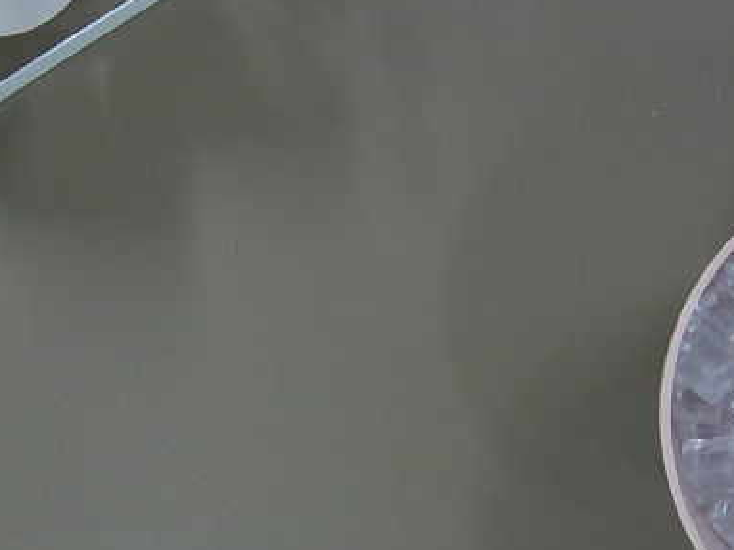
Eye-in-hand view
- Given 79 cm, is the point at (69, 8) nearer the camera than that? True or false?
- true
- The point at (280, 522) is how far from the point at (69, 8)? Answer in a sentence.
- The distance of the point at (69, 8) from the point at (280, 522) is about 27.3 cm.
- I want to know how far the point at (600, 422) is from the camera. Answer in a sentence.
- In this image, the depth of the point at (600, 422) is roughly 41.9 cm.
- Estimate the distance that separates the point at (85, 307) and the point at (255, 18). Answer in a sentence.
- The actual distance between the point at (85, 307) and the point at (255, 18) is close to 16.6 cm.
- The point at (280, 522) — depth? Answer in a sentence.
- The distance between the lens and the point at (280, 522) is 43.6 cm.
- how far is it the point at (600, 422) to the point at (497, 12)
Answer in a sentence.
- The direct distance between the point at (600, 422) and the point at (497, 12) works out to 20.4 cm.
